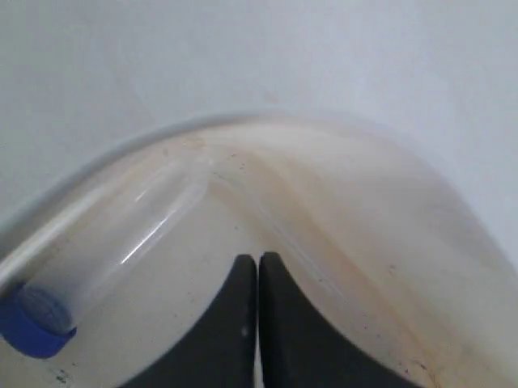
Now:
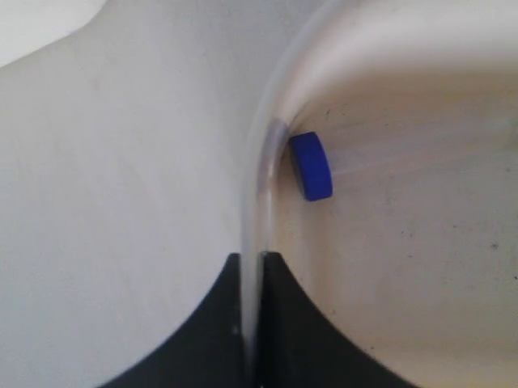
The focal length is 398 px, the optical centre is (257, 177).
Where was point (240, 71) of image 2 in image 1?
out of view
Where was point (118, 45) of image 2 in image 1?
out of view
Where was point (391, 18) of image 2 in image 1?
out of view
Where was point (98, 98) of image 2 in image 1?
out of view
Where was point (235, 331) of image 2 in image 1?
on the gripper
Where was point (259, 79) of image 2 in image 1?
out of view
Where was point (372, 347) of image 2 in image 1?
out of view
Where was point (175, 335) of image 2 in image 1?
on the gripper
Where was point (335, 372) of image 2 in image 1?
on the gripper
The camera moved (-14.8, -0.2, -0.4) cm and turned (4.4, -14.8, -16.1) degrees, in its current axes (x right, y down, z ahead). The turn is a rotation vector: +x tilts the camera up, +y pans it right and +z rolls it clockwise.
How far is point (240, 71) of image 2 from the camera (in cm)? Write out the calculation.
In image 1: out of view, so can't triangulate
Estimated depth ~ 22.0 cm
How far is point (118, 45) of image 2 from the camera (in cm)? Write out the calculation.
In image 1: out of view, so can't triangulate
Estimated depth ~ 22.3 cm
